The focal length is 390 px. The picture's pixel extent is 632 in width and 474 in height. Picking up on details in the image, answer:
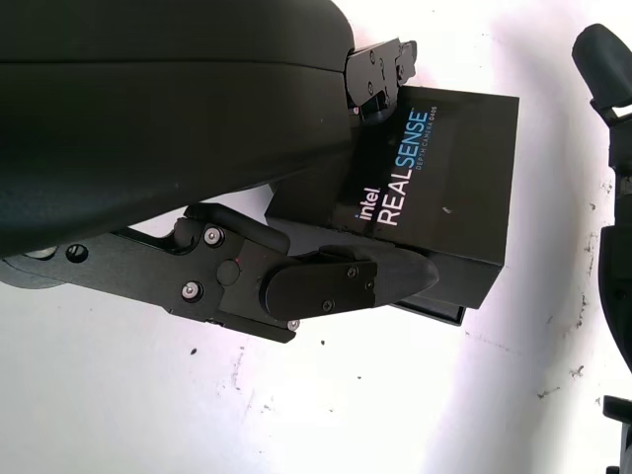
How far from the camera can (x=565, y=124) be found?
249 mm

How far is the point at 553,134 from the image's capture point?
24.7cm

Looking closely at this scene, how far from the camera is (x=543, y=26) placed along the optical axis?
249 mm

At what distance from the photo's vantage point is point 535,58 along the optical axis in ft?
0.811

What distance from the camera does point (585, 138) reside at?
0.822ft

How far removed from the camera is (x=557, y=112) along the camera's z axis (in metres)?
0.248

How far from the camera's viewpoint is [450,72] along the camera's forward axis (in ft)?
0.777

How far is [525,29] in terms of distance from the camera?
0.247 m
